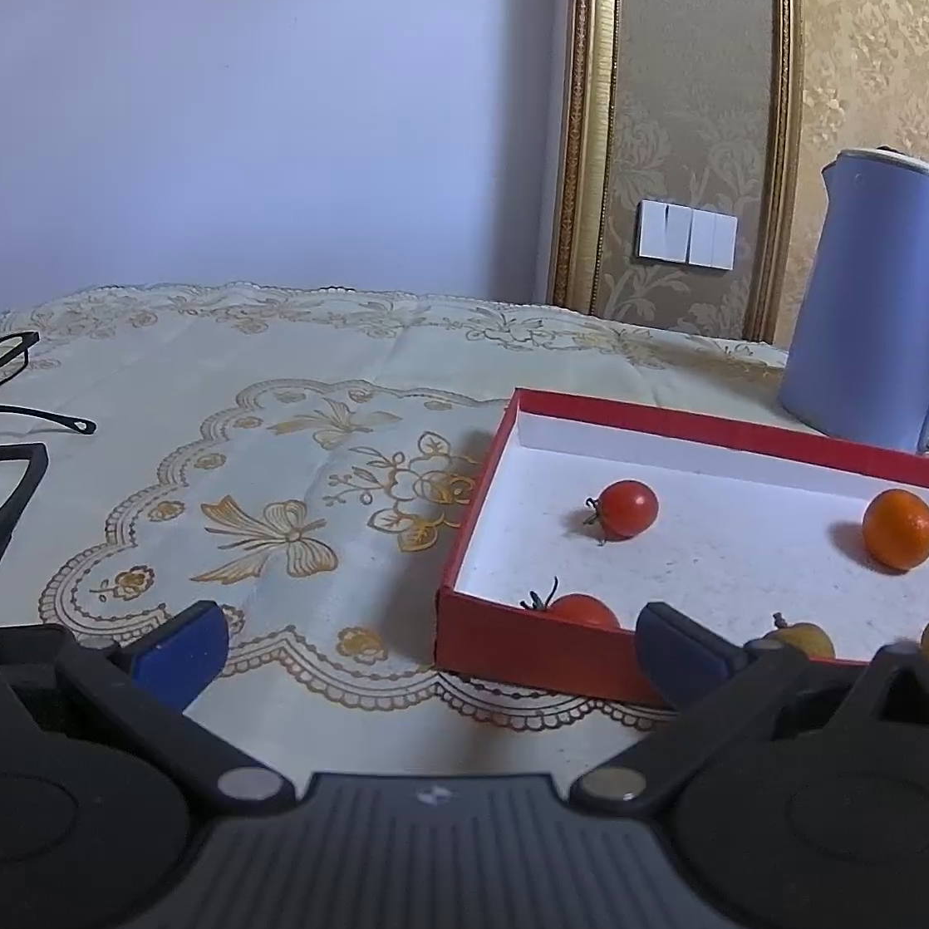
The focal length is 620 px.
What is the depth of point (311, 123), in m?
0.843
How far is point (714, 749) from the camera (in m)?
0.065
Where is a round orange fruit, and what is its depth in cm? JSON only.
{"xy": [900, 528], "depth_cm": 23.7}
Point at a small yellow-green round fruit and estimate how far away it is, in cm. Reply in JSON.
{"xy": [822, 644], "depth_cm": 17.0}
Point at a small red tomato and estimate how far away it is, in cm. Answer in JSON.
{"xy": [627, 505], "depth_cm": 25.8}
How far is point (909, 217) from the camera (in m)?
0.323
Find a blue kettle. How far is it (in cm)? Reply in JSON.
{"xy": [872, 356], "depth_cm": 36.9}
